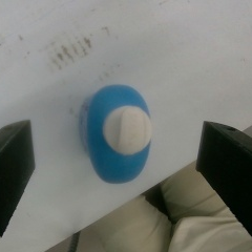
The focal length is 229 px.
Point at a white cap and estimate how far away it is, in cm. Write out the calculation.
Pixel: (127, 129)
Opposite edges: (110, 112), (145, 146)
Size in pixels = √((145 − 110)² + (146 − 112)²) = 49 px
True size ≈ 3.2 cm
Depth = focal length × true size ÷ size in pixels = 229 × 3.2 ÷ 49 = 15.0 cm
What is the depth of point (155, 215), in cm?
51.2
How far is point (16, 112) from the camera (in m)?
0.326
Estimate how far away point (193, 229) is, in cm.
46.0
